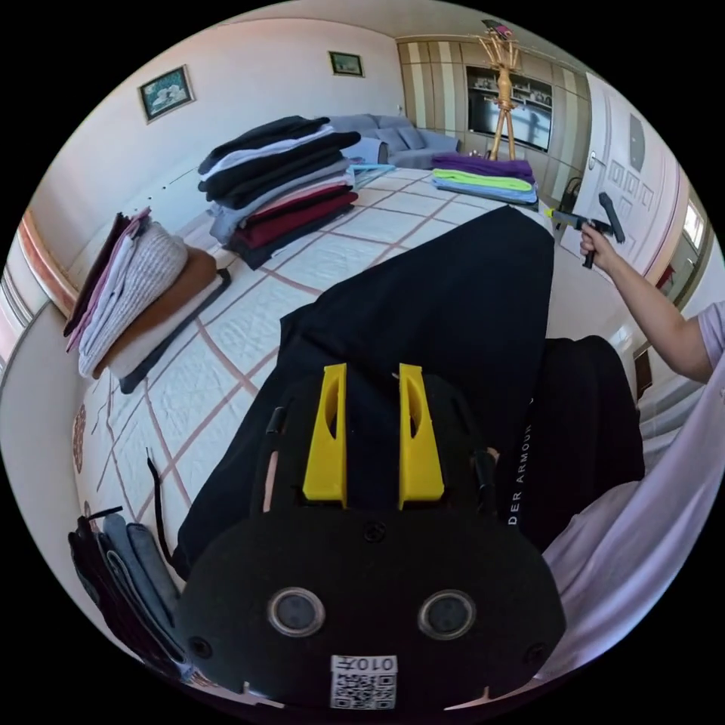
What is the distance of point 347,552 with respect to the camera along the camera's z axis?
4.2 centimetres

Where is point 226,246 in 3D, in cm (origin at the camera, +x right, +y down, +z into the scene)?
(-53.1, -47.1, 62.4)

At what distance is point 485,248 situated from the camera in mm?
407

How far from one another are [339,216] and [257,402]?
25.61 inches

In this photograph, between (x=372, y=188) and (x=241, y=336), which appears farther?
(x=372, y=188)

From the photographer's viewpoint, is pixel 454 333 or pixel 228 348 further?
pixel 228 348

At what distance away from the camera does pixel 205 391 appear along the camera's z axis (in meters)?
0.33

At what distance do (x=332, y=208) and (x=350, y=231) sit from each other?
121 millimetres

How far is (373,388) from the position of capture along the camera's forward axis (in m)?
0.27

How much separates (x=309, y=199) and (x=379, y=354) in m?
0.54

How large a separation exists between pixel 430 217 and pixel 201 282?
68.1cm

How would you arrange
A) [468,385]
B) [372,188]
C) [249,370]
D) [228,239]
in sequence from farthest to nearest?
[372,188], [228,239], [249,370], [468,385]

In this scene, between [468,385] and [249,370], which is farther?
[249,370]

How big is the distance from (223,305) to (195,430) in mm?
316

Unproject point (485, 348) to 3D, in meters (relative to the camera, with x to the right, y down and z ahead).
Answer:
(0.183, -0.033, 0.292)

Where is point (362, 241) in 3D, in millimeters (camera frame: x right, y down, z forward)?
(-8, -338, 498)

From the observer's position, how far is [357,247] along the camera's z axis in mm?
485

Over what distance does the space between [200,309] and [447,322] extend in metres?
0.59

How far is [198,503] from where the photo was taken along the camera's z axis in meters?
0.19

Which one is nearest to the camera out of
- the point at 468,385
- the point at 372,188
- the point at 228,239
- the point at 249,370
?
the point at 468,385

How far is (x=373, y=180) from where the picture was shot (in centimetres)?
83.7

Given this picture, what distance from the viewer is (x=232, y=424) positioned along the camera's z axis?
0.965 feet

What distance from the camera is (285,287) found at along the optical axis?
0.44 m
